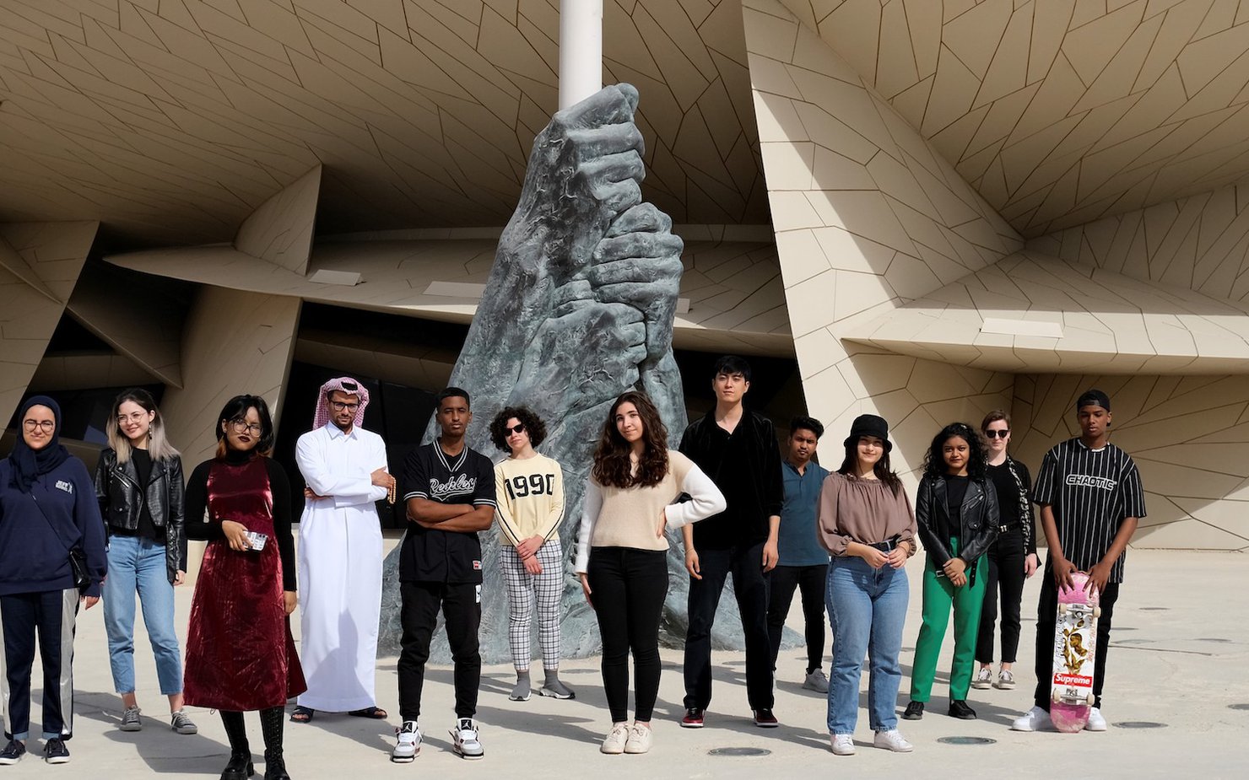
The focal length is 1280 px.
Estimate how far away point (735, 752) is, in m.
5.129
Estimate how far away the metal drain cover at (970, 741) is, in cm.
537.5
